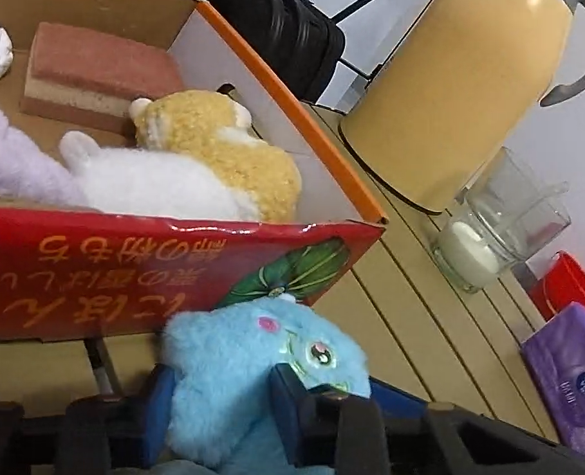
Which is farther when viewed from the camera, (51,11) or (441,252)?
(441,252)

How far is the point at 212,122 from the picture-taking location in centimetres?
22.3

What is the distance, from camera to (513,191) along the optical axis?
1.135ft

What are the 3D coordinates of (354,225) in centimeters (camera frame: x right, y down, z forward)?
(2.5, -0.5, 19.0)

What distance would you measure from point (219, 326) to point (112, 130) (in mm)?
150

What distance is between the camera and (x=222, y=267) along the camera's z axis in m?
0.160

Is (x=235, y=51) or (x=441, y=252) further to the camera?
(x=441, y=252)

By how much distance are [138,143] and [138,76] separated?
0.168 feet

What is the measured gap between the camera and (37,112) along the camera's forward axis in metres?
0.229

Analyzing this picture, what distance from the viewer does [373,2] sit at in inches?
45.31

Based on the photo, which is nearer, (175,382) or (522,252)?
(175,382)

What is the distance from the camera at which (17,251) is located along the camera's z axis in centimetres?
10.6

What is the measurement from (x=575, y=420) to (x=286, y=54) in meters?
0.409

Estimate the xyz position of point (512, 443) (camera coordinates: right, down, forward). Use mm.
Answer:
(44, 39, 81)

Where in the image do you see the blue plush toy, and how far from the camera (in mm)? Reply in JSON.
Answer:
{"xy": [260, 377], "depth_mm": 155}

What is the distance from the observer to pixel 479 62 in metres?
0.371

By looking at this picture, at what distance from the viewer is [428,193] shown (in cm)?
44.1

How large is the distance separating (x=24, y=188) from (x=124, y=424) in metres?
0.071
